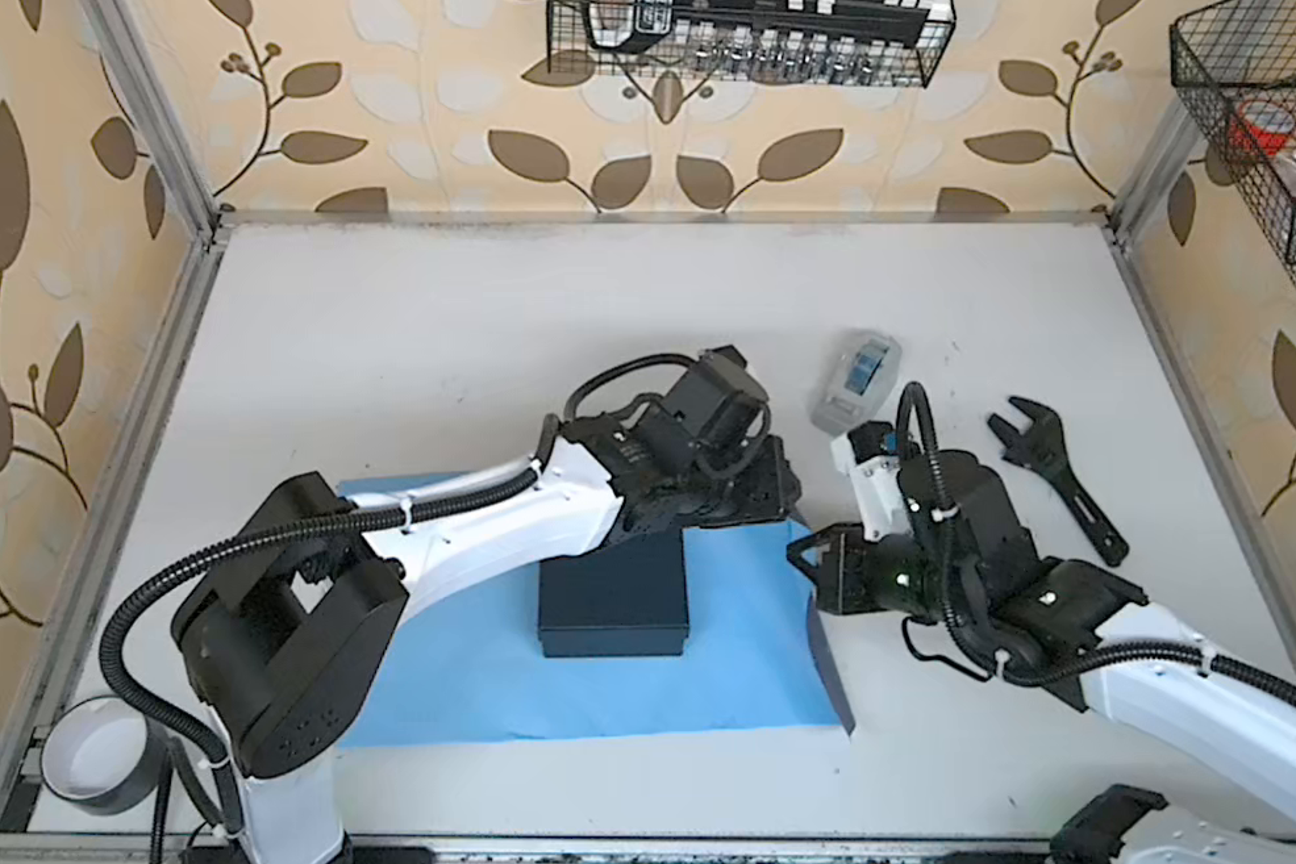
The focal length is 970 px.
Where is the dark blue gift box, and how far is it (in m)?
(633, 601), 0.842 m
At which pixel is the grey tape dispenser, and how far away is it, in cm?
(859, 367), 102.0 cm
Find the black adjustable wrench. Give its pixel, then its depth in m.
(1041, 445), 1.004 m
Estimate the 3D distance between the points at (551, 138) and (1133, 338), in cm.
71.9
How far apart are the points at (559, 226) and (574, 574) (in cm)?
50.0
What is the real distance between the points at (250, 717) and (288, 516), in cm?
9.6
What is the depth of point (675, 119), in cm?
115.0
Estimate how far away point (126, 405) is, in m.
1.11
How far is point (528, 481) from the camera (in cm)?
57.0
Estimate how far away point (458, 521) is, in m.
0.53
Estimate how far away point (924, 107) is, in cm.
113.3
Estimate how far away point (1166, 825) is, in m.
0.64
